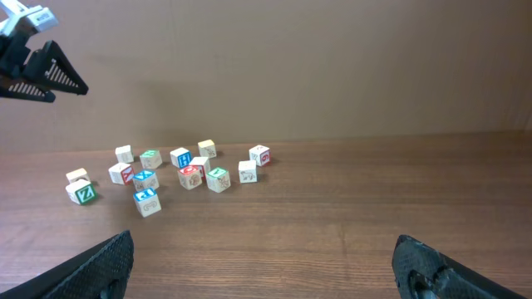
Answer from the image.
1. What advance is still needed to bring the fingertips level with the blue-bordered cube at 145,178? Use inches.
The blue-bordered cube at 145,178: 12.9 in.
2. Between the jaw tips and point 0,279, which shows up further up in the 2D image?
The jaw tips are further up in the 2D image.
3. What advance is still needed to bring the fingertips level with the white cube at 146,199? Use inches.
The white cube at 146,199: 10.5 in.
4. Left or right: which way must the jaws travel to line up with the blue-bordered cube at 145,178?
The blue-bordered cube at 145,178? left.
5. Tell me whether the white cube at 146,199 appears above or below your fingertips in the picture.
The white cube at 146,199 appears above the fingertips in the picture.
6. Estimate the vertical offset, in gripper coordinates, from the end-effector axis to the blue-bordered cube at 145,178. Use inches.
Shift 6.6 in down.
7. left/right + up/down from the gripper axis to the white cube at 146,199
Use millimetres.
You'd move 180 mm to the left and 170 mm down.
